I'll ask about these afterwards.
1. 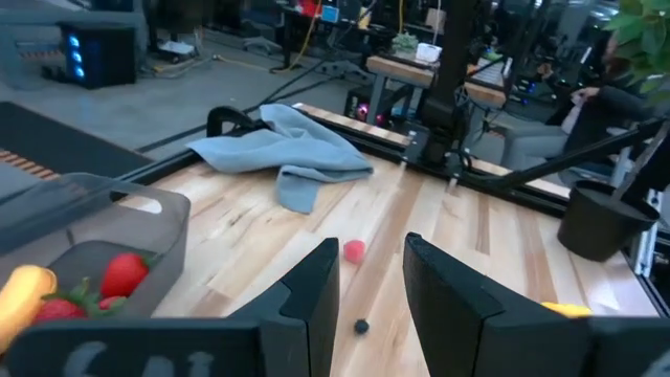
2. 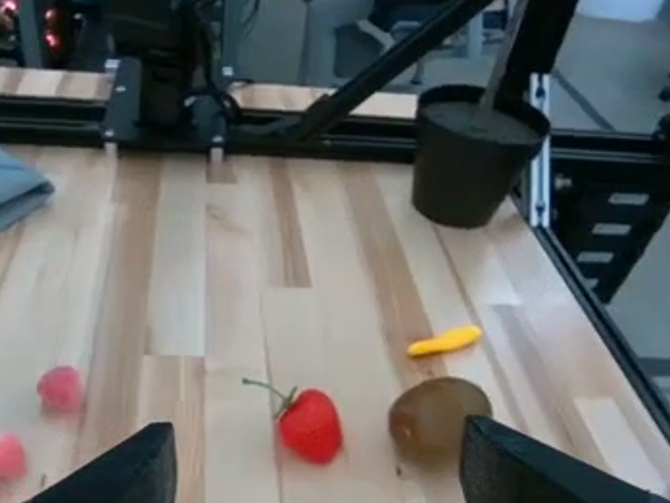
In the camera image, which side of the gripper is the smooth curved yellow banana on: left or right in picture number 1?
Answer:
left
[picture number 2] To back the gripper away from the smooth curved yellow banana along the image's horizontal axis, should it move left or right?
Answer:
left
